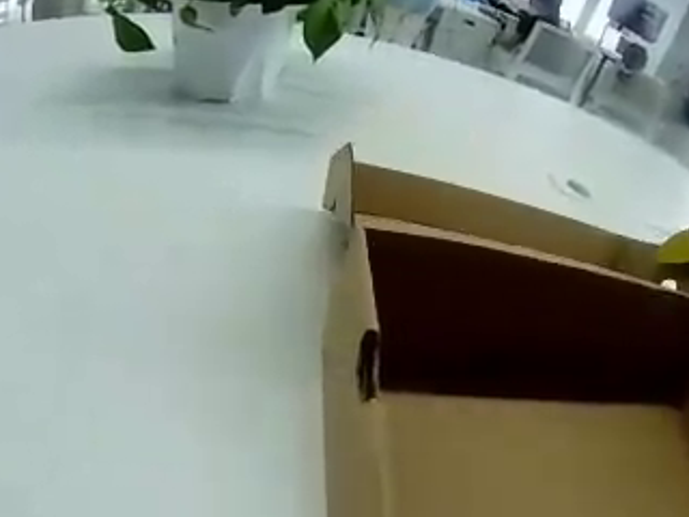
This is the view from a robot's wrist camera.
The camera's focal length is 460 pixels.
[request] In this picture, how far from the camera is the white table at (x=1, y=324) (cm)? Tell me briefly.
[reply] It's 22.2 cm away.
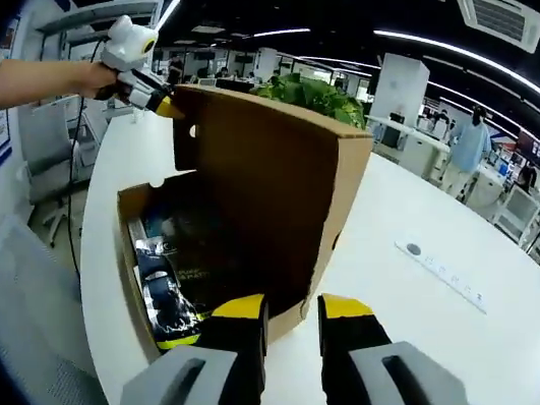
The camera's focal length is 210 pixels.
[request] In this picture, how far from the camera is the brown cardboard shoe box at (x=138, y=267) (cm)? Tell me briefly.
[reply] It's 20.9 cm away.
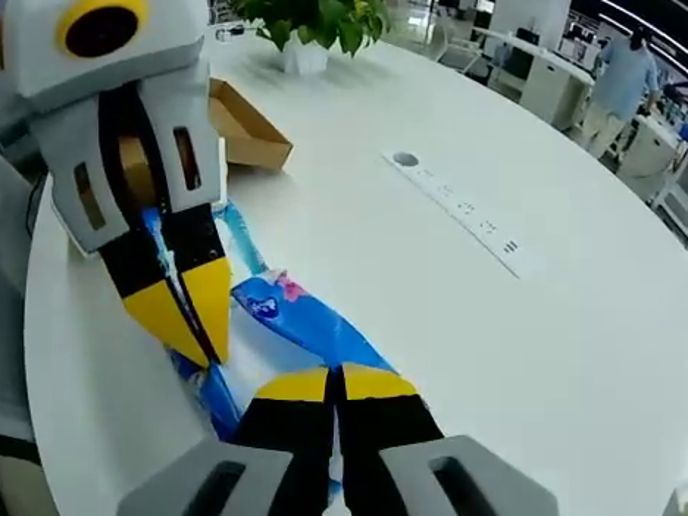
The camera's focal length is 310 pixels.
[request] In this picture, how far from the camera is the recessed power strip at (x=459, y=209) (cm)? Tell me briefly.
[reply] It's 40.2 cm away.
